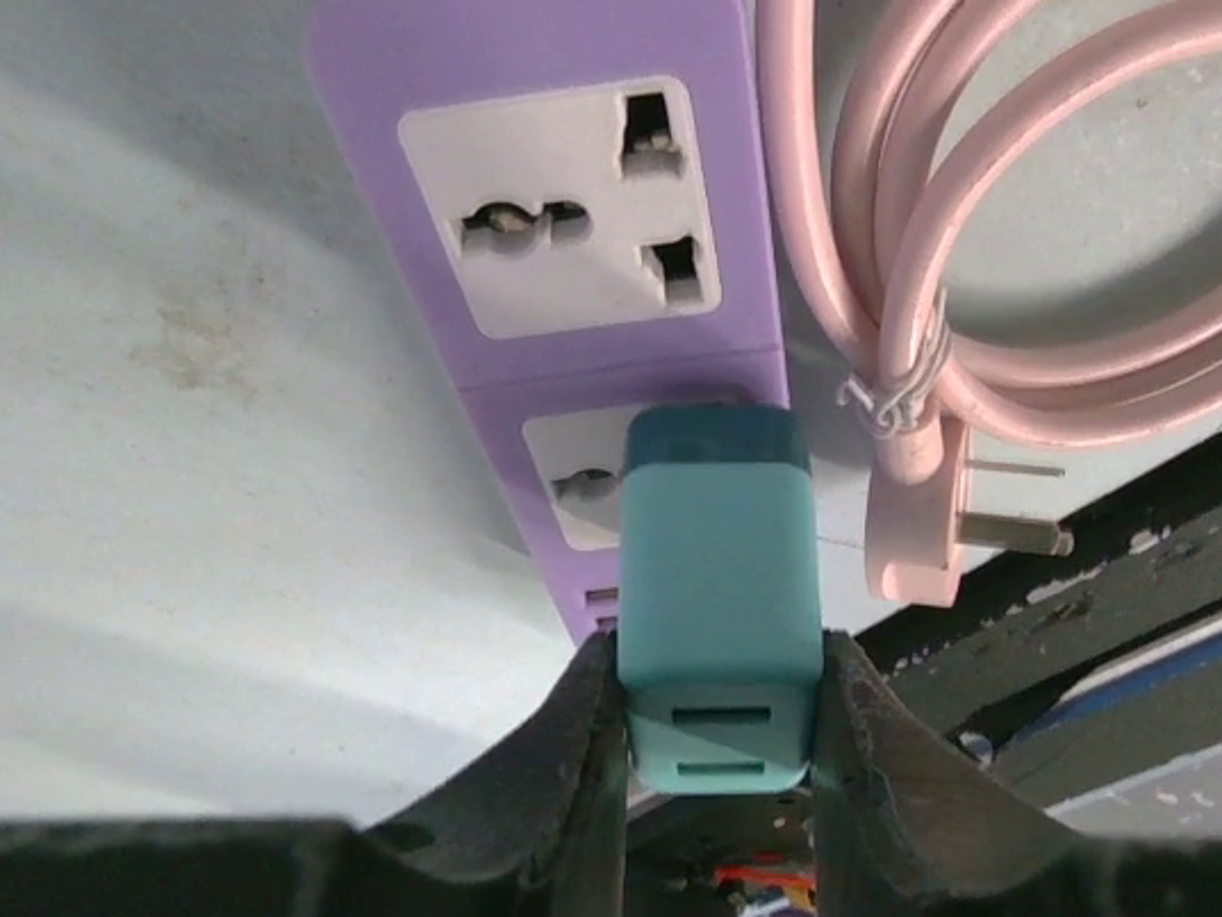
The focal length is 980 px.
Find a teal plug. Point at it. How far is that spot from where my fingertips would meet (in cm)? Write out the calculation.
Where the fingertips would meet: pixel (728, 647), depth ≈ 14.9 cm
Teal plug: pixel (717, 581), depth ≈ 12.6 cm
Forward = object depth − fingertip depth = 12.6 − 14.9 = -2.3 cm
Right of the fingertips ≈ -0.1 cm
Down from the fingertips ≈ -1.1 cm
Straight-line distance = √(forward² + right² + down²) = √((-2.3)² + (-0.1)² + (-1.1)²) = 2.6 cm
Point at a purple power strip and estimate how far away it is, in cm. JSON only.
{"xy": [385, 73], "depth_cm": 10.6}
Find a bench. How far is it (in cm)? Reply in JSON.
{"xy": [48, 435], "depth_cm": 18.6}
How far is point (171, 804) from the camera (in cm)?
32.1
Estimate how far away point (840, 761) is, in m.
0.10
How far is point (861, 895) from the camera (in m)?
0.07
